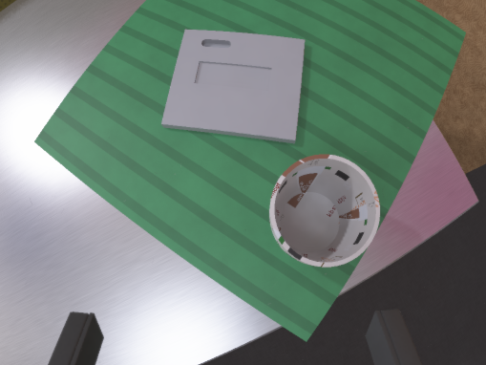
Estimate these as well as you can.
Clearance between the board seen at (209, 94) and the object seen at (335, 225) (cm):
4.7
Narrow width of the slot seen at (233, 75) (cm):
2.9
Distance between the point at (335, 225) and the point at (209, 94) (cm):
18.7
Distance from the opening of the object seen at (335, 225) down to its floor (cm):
8.5
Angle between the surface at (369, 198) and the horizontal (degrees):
89
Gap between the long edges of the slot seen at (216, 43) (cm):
1.1
